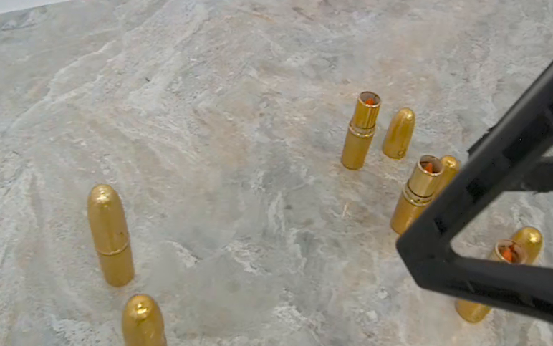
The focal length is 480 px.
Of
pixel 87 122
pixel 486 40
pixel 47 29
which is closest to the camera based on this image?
pixel 87 122

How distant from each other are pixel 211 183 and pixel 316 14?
0.250m

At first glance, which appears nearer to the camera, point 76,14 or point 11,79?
point 11,79

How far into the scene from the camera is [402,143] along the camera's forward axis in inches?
14.97

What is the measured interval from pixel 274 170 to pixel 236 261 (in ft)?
0.263

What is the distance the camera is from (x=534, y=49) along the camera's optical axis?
51.2 centimetres

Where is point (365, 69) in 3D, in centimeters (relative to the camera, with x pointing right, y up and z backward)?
(8.5, 9.4, -46.2)

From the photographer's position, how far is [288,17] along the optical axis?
1.668 feet

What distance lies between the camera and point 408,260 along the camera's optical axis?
139mm

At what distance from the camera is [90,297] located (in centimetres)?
28.9

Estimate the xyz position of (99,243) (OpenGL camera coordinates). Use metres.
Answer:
(-0.097, -0.036, -0.263)

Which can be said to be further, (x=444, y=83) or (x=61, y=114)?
(x=444, y=83)

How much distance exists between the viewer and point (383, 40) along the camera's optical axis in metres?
0.499

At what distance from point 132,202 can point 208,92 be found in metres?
0.126

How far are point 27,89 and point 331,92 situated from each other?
0.859 ft

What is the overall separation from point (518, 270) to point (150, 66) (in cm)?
37.6

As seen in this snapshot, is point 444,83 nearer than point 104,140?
No

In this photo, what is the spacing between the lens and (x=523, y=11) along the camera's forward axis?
0.561 meters

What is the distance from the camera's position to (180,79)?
427mm

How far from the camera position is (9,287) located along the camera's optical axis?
287 millimetres

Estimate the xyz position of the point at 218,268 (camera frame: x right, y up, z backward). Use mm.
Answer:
(-38, -56, -311)

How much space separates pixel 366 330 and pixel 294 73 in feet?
0.780

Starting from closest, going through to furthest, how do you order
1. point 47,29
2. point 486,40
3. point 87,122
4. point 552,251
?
point 552,251 < point 87,122 < point 47,29 < point 486,40
